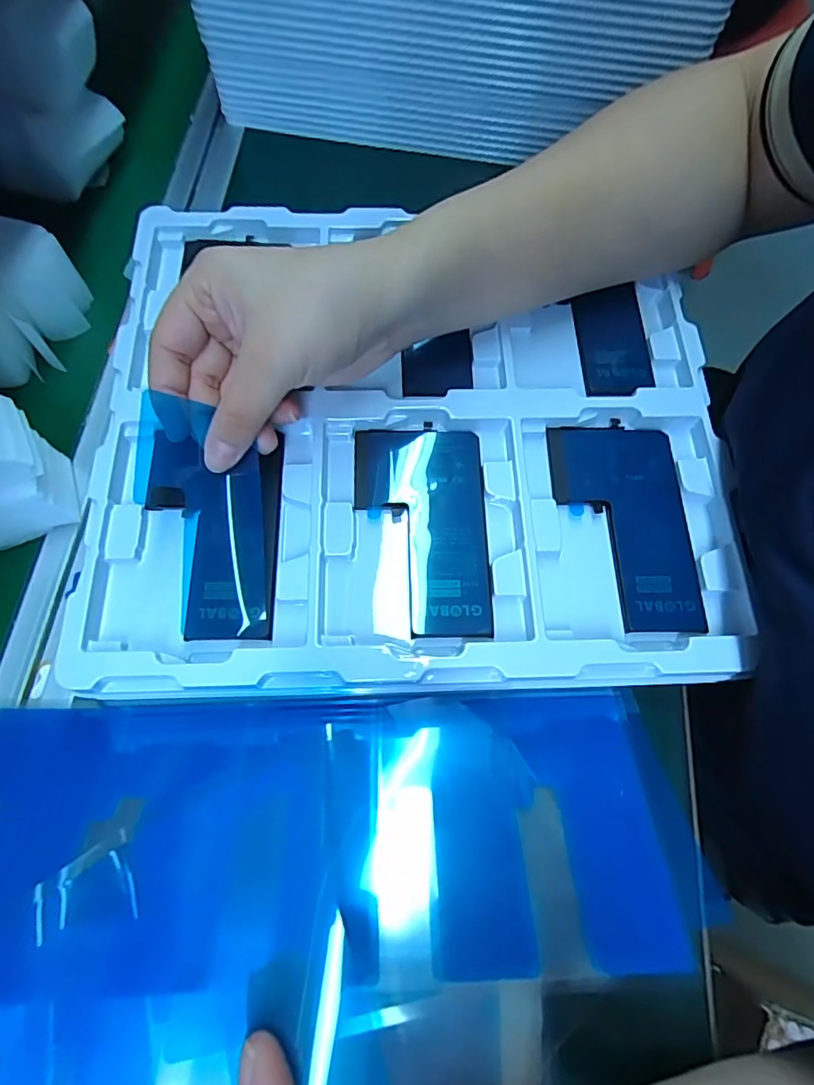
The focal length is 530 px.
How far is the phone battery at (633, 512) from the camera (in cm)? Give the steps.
Edge pixels: (603, 428), (645, 633)
True size ≈ 10.5 cm
Size in pixels = √((645 − 603)² + (633 − 428)²) = 209 px
Distance = focal length × true size ÷ size in pixels = 530 × 10.5 ÷ 209 = 26.6 cm
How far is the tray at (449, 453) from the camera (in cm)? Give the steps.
Edge pixels: (63, 604), (752, 604)
True size ≈ 36.3 cm
Size in pixels = 752 − 63 = 689 px
Distance = focal length × true size ÷ size in pixels = 530 × 36.3 ÷ 689 = 27.9 cm
